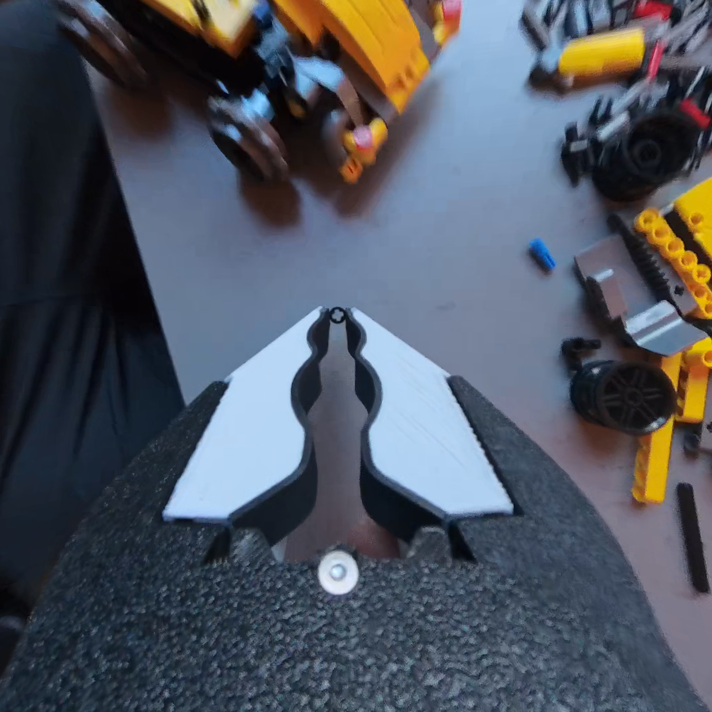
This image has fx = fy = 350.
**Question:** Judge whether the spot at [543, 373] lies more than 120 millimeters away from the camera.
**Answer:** Yes

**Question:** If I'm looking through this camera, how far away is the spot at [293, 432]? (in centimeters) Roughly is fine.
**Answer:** Approx. 8 centimeters

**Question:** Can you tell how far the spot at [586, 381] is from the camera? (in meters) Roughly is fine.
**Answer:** Approx. 0.16 meters

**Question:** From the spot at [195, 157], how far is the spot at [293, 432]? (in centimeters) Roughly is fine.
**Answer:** Approx. 16 centimeters

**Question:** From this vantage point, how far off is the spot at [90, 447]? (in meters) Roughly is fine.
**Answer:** Approx. 0.26 meters

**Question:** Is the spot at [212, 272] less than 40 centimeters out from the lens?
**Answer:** Yes

